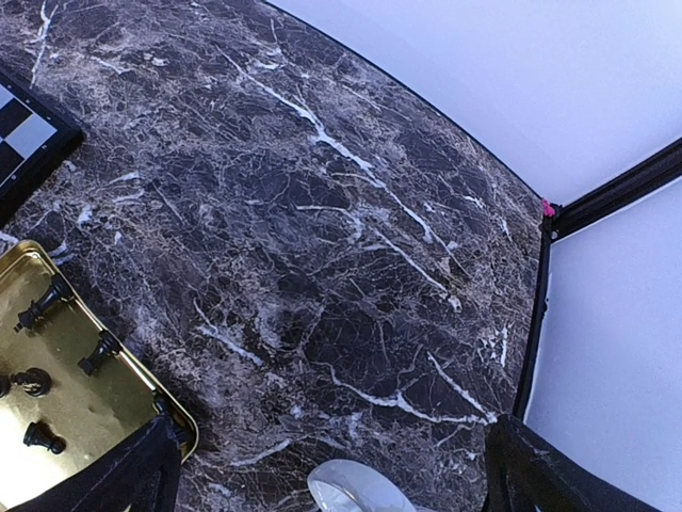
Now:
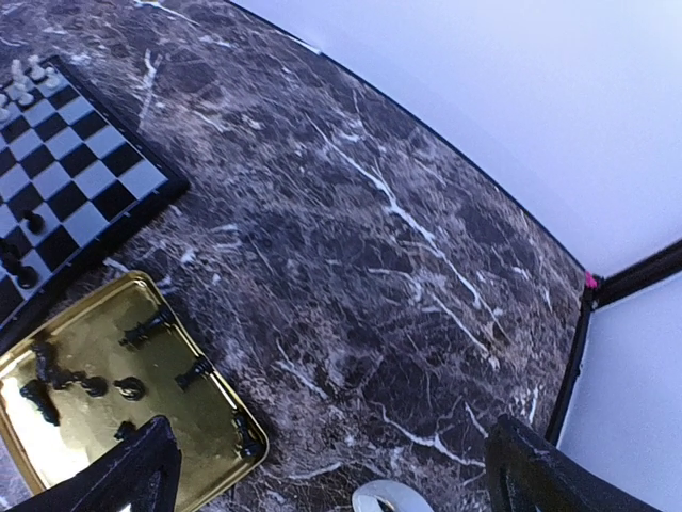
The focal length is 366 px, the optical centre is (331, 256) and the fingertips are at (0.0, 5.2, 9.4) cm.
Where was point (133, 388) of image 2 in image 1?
[33, 381]
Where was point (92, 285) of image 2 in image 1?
out of view
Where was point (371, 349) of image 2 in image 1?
[308, 300]
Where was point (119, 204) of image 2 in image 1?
[7, 168]
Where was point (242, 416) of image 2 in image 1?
[163, 399]
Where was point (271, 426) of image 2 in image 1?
[200, 406]
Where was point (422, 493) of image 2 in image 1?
[391, 464]
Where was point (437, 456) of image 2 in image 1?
[402, 416]
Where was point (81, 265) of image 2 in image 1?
out of view
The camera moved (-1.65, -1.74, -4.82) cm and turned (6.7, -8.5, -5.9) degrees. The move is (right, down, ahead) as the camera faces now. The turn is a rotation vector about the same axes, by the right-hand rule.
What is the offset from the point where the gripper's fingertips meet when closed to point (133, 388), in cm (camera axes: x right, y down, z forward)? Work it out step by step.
In image 1: (33, 381)
Lens distortion: too large to triangulate
Depth by eye ≈ 22.7 cm
Right of the camera ≈ -14.3 cm
Down from the camera ≈ 9.5 cm
From the fingertips = (right, down, depth) − fingertips = (-14.3, 9.5, 22.7) − (0.0, 5.2, 9.4) = (-14.3, 4.3, 13.3) cm
Would the fingertips close on that exact spot? no
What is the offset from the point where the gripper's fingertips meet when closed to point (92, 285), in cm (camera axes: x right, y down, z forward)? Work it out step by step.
In image 1: out of view, so can't triangulate
Depth by eye ≈ 25.0 cm
Right of the camera ≈ -19.2 cm
Down from the camera ≈ 2.3 cm
From the fingertips = (right, down, depth) − fingertips = (-19.2, 2.3, 25.0) − (0.0, 5.2, 9.4) = (-19.2, -2.9, 15.6) cm
Would the fingertips close on that exact spot? no
